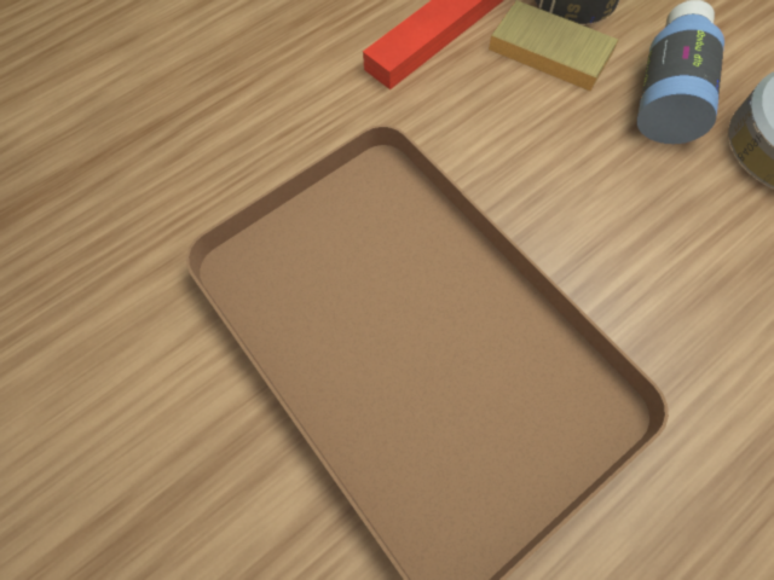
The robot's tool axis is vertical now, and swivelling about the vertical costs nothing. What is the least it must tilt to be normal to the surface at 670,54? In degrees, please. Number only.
41

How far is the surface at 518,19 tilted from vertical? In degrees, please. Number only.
90

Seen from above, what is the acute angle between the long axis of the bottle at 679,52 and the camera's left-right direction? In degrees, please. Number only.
72

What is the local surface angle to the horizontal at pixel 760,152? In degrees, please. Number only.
90

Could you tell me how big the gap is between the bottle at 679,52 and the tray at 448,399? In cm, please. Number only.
12.8

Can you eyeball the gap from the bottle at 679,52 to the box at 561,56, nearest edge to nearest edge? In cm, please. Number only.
2.2

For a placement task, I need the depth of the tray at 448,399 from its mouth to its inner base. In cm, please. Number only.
1.9

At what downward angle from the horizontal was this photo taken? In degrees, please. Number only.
67

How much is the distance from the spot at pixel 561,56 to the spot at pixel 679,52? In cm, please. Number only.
7.5

